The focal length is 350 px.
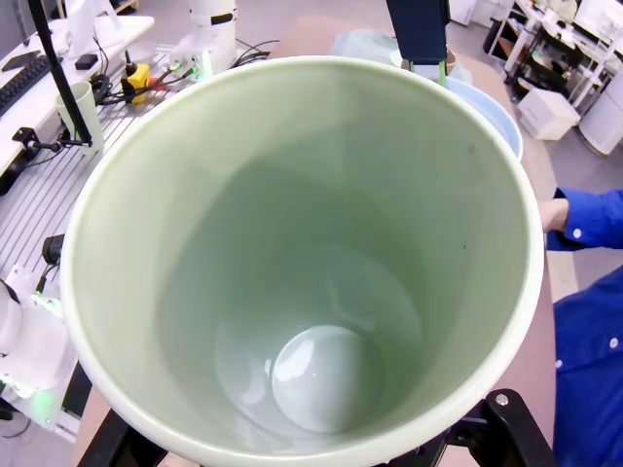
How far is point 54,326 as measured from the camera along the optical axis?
43.8 centimetres

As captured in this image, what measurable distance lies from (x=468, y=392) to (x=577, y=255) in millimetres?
2236

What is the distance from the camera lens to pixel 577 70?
212.0 centimetres

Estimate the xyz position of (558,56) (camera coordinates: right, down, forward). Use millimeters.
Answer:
(1979, -1511, 2107)

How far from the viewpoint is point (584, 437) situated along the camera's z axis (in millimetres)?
320

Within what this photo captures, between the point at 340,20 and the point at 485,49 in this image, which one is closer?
the point at 340,20

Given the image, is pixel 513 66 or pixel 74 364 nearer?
pixel 74 364

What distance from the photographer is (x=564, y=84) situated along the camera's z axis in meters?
2.139

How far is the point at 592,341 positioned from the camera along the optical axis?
1.250 feet

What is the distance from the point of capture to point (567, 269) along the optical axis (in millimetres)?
1626

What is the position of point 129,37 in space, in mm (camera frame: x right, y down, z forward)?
(-581, -640, 865)

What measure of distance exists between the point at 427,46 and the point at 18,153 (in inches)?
34.73

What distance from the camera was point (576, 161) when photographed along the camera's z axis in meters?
2.177

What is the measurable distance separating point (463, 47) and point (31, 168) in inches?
135.21

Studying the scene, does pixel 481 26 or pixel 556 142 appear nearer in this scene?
pixel 556 142

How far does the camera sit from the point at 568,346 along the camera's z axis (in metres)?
0.423

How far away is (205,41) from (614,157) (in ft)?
11.503

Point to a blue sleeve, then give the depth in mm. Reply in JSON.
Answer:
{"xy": [594, 322], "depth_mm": 395}
